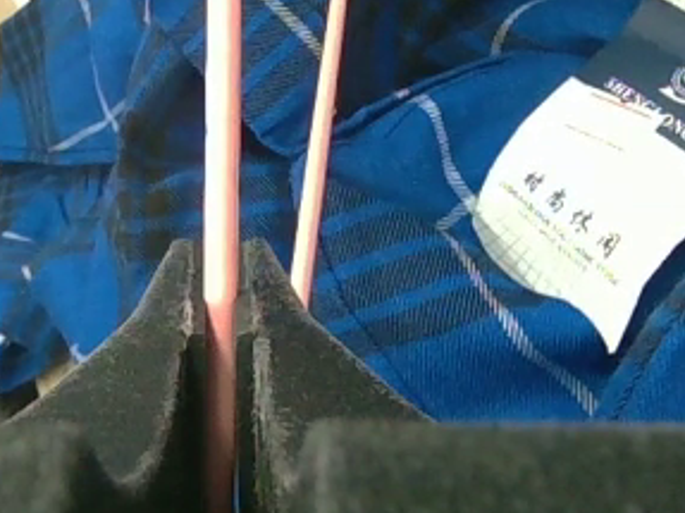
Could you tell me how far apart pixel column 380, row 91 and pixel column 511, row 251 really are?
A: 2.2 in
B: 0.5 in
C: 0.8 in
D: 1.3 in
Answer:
A
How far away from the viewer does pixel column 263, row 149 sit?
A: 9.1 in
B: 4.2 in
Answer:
A
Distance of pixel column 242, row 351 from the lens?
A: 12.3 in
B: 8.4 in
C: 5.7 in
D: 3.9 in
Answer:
D
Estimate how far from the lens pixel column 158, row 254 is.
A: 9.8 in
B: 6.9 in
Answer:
A
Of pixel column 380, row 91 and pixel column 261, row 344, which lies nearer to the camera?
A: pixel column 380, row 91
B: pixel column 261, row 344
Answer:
B
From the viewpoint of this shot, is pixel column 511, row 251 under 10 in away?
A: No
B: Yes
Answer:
B
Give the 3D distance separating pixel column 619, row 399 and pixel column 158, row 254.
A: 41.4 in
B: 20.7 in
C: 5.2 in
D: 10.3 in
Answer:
C
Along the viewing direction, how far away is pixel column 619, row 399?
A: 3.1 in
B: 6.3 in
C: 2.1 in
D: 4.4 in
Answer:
B
